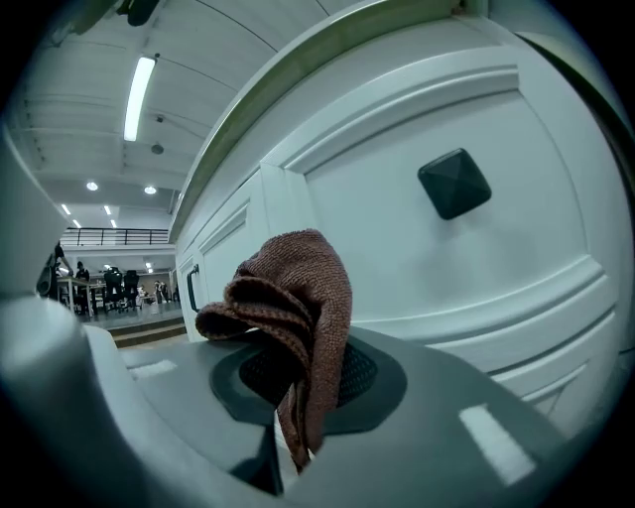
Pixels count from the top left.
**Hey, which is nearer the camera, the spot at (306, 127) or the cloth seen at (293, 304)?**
The cloth seen at (293, 304) is nearer the lens.

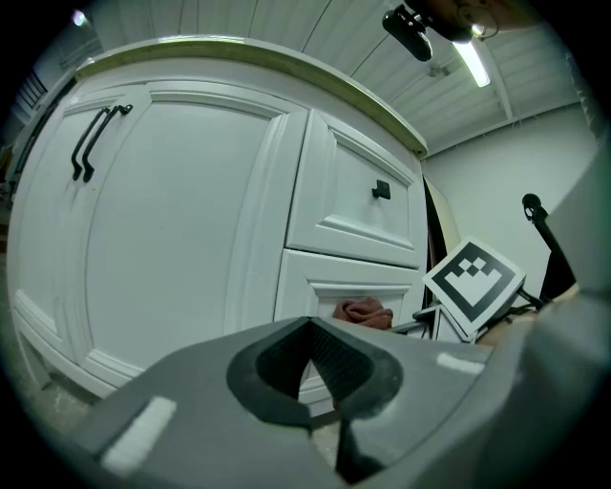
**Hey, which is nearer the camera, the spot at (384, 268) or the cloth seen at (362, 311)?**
The cloth seen at (362, 311) is nearer the lens.

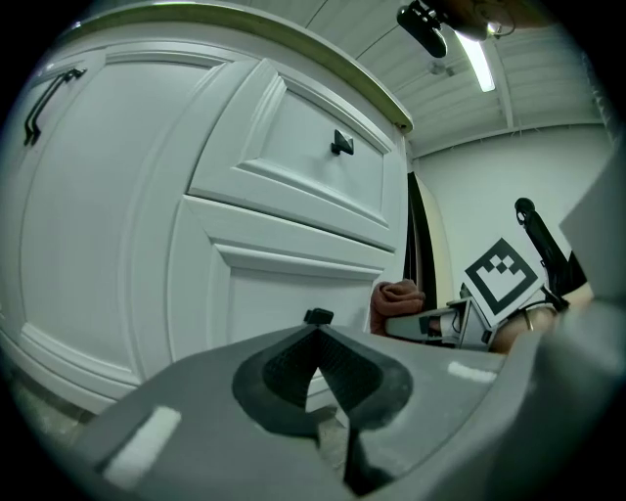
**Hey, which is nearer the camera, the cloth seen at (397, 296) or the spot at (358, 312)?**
The cloth seen at (397, 296) is nearer the lens.

